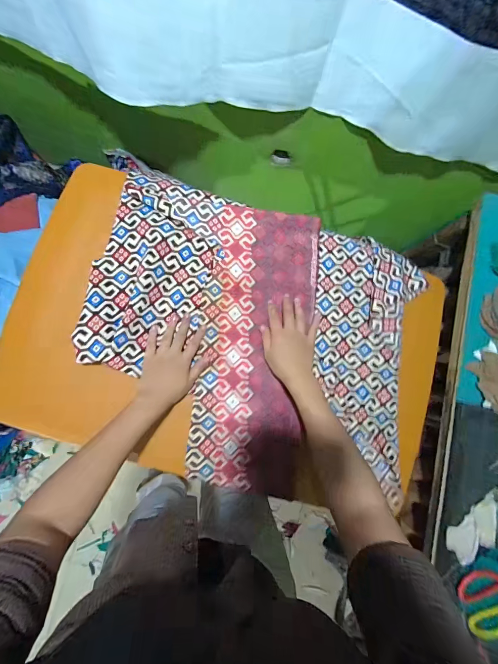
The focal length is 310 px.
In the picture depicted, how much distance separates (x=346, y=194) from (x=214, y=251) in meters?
0.653

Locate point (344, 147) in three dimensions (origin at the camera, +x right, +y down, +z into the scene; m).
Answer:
(0.261, -0.502, 0.837)

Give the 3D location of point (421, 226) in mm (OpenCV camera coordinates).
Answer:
(558, -341, 994)

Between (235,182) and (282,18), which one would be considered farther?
(235,182)

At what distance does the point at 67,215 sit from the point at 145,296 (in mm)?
236

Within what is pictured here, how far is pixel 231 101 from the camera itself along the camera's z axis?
673 mm

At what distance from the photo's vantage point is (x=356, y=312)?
1.903 feet

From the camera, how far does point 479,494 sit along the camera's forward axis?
2.103 feet

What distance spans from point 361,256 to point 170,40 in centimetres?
51.7

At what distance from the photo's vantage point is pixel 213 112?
2.612 feet

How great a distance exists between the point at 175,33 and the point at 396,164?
0.611 metres

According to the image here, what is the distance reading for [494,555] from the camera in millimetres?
626

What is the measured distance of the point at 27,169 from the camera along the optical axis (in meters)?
0.740

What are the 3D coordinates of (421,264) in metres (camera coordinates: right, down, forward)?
(0.570, -0.223, 1.015)

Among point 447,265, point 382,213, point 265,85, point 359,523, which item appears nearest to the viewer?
point 359,523

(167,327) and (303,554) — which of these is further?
(303,554)

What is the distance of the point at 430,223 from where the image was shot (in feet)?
3.163

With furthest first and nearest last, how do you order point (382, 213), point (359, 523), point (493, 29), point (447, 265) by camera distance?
1. point (382, 213)
2. point (447, 265)
3. point (493, 29)
4. point (359, 523)

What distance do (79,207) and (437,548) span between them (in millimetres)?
1003

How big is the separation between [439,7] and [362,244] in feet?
1.163

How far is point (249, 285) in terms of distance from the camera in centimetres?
55.5

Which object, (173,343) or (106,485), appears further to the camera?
(173,343)

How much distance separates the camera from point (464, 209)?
863 mm
